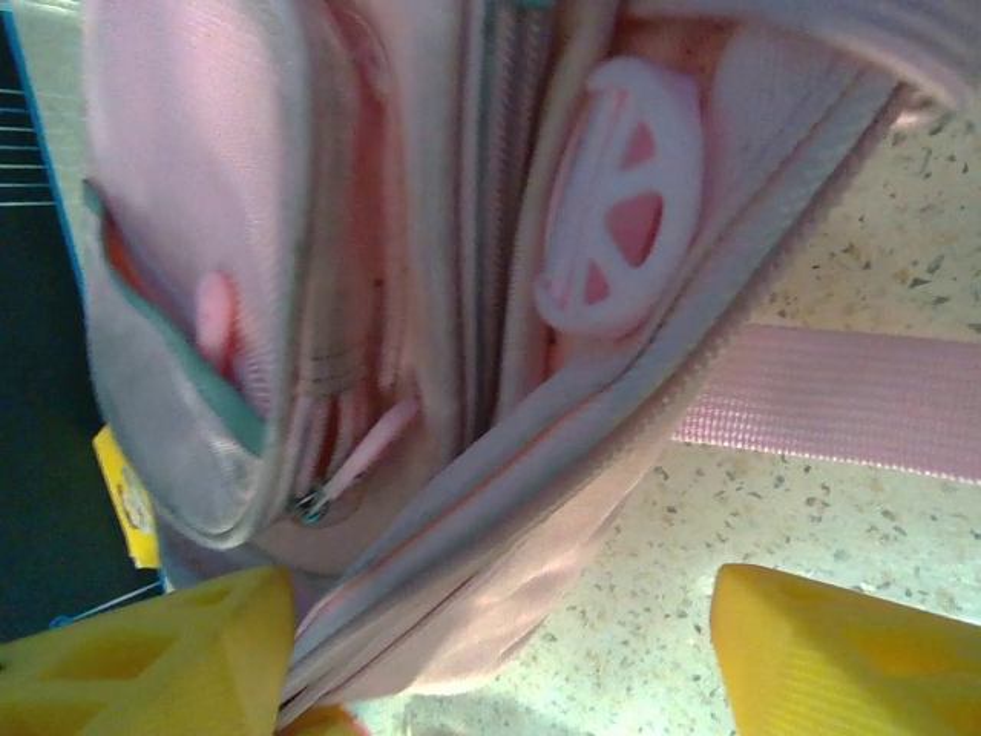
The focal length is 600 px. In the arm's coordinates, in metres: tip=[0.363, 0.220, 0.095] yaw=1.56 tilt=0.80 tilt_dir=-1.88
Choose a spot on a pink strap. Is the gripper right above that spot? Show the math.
Pink strap: at (830, 402)
Spot straight below the gripper: (558, 561)
Error right in the image ~ 0.022 m
Error up in the image ~ 0.018 m
Image right, in the arm's axes = (cos(yaw), sin(yaw)) = (cos(1.56), sin(1.56)) = (0.011, 1.000)
Image up, in the arm's axes = (-sin(yaw), cos(yaw)) = (-1.000, 0.011)
Move = error right * image right + error up * image up = 0.022 * (0.011, 1.000) + 0.018 * (-1.000, 0.011) = (-0.018, 0.022) m
Target = tip + move = (0.363, 0.220) + (-0.018, 0.022) = (0.345, 0.242) m
Length of the move = sqrt((-0.018)**2 + 0.022**2) = 0.028 m
Lined up (within 0.02 m)? 0.028 >= 0.02, so no
